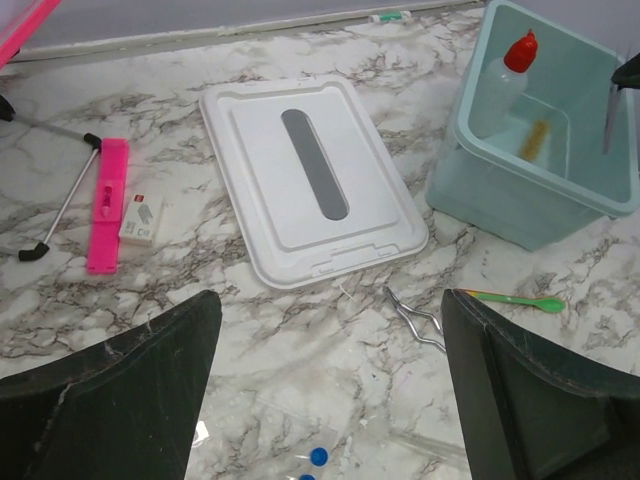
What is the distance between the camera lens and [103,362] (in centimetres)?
8.7

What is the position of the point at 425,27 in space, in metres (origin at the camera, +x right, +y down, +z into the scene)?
(0.185, -0.371, 0.744)

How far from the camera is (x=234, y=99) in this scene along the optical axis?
0.563 metres

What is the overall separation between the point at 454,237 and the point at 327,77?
11.21 inches

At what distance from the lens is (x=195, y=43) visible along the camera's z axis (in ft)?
2.022

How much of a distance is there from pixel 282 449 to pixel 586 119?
58.8cm

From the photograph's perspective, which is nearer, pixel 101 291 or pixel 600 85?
pixel 101 291

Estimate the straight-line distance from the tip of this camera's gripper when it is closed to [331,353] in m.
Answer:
0.306

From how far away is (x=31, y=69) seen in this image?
21.18 inches

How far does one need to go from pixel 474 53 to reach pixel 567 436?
516 millimetres

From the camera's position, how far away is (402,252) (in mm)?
500

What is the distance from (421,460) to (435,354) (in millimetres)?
107

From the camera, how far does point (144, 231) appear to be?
0.448 meters

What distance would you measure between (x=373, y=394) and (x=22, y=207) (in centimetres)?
39.8

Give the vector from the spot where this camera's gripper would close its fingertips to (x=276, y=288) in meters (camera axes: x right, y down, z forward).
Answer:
(-0.049, 0.030, 0.305)

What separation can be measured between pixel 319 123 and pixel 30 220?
336 mm

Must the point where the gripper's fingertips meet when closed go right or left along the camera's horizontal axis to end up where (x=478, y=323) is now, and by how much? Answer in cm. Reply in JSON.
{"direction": "right", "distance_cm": 3.6}

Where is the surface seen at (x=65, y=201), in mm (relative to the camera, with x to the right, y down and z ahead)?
(-258, -39, 460)

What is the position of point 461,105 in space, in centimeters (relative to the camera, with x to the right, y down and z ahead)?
(14.8, -14.0, 44.1)

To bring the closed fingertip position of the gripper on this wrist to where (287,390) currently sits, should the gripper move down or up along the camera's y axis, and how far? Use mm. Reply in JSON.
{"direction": "down", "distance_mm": 123}

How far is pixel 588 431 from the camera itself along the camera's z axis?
0.189 ft

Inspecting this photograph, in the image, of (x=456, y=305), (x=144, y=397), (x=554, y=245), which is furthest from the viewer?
(x=554, y=245)

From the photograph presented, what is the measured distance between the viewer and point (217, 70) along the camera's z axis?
59.6 centimetres

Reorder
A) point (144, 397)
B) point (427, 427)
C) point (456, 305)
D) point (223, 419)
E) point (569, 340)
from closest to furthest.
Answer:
point (144, 397) → point (456, 305) → point (223, 419) → point (427, 427) → point (569, 340)

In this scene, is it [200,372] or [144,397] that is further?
[200,372]

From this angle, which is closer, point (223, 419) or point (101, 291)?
point (223, 419)

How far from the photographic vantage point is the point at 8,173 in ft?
1.537
